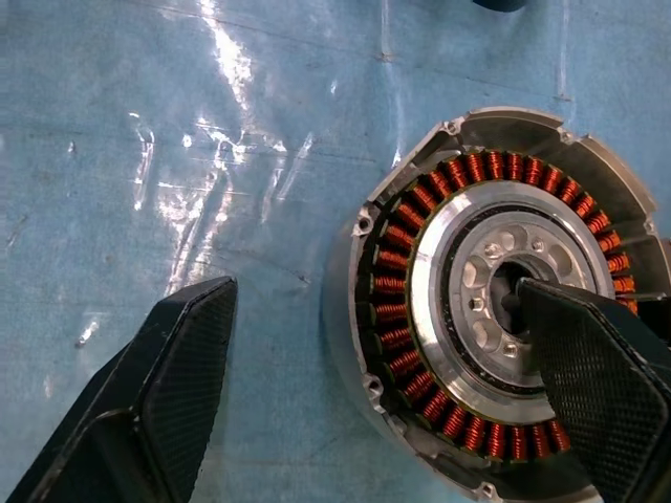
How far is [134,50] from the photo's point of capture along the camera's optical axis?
0.111m

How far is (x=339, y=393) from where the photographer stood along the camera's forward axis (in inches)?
4.44

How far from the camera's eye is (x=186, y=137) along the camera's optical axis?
11.3 centimetres

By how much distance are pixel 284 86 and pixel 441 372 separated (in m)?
0.092

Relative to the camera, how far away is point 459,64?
14.4cm

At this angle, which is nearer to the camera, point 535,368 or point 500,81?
point 535,368

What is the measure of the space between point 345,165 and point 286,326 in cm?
5.1

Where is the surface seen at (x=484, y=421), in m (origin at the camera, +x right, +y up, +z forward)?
(0.034, -0.037, 0.092)

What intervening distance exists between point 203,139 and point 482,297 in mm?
84

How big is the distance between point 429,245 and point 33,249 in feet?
0.307

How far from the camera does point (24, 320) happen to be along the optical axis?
9.4 cm

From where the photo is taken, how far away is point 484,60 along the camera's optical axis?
148 millimetres

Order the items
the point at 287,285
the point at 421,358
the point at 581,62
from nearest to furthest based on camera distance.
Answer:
the point at 421,358, the point at 287,285, the point at 581,62

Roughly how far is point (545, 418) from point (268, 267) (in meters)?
0.076

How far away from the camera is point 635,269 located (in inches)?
4.61

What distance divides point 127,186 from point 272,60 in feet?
0.187

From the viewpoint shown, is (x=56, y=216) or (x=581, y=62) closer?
(x=56, y=216)

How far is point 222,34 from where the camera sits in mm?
121

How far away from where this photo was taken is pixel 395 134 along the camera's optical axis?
132 millimetres

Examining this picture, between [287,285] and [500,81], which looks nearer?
[287,285]

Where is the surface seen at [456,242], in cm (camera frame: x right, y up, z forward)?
(2.9, 0.3, 9.6)

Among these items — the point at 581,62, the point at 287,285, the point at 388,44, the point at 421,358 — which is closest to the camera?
the point at 421,358

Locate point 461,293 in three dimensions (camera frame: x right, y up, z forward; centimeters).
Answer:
(3.0, -0.9, 9.5)
